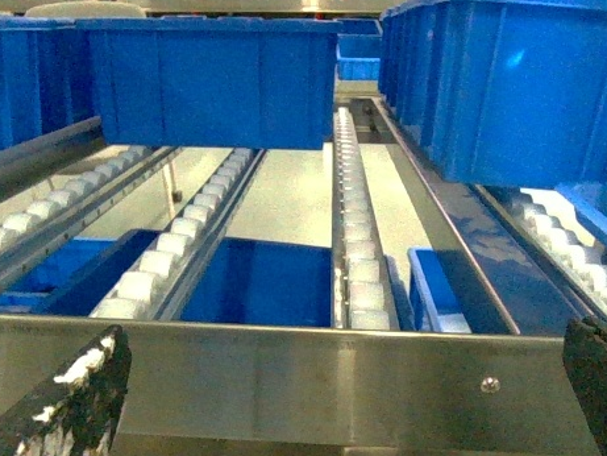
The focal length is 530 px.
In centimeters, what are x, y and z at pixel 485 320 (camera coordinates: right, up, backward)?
(10.1, -5.1, -29.3)

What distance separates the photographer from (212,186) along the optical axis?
22.74 inches

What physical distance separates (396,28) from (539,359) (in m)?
0.696

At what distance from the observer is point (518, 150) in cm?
47.9

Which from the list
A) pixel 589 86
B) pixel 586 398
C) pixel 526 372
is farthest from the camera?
pixel 589 86

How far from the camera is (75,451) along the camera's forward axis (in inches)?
3.16

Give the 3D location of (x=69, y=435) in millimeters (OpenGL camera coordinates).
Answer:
(-34, -31, -78)

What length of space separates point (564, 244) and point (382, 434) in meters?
0.254

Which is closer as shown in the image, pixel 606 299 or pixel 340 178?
pixel 606 299

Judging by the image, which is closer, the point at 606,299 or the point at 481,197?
the point at 606,299

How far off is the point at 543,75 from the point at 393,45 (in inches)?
18.13

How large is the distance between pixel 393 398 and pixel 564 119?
1.089 ft

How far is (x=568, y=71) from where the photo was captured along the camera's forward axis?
1.469 feet

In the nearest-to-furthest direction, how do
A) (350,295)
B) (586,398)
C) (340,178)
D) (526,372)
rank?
1. (586,398)
2. (526,372)
3. (350,295)
4. (340,178)

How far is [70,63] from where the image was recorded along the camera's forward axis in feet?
2.605

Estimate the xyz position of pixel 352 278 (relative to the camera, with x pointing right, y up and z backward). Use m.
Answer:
(0.034, -0.036, -0.377)

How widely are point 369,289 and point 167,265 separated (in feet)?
0.498

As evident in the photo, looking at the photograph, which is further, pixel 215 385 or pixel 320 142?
pixel 320 142

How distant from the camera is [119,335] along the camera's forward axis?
0.309 ft

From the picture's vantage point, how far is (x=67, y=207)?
0.554 meters

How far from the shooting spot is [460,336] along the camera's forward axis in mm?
244

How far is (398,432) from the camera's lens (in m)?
0.264

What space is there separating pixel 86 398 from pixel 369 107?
116.0cm
